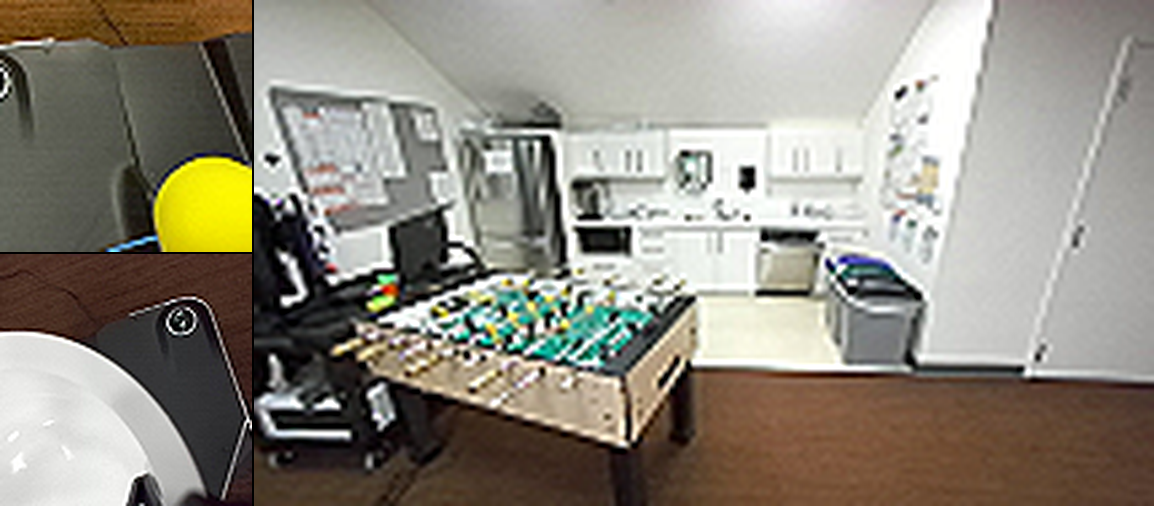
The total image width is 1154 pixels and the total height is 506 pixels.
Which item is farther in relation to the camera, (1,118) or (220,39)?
(220,39)

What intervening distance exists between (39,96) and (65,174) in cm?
10.8

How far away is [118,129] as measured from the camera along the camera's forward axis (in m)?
0.450

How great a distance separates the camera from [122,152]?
1.446 ft

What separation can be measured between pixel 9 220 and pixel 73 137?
4.91 inches

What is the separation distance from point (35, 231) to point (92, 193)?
7.9 cm

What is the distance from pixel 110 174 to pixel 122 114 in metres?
0.084

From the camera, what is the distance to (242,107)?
53.2cm

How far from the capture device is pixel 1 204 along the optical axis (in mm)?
389

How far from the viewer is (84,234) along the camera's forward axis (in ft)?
1.305

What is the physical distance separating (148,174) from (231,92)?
0.194 m

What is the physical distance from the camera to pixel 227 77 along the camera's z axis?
55.0 cm

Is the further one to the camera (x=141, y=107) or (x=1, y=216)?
(x=141, y=107)

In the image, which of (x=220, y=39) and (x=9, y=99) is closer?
(x=9, y=99)

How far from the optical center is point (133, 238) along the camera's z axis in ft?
1.336

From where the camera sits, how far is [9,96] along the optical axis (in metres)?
0.427

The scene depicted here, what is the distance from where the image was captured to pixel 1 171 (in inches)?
15.76

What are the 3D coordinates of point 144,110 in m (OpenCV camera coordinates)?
(0.027, -0.022, 0.508)

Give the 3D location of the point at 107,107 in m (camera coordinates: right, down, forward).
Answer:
(-0.026, -0.025, 0.458)

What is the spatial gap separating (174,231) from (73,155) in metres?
0.276

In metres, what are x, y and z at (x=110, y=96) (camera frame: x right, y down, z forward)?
(-0.021, -0.041, 0.465)
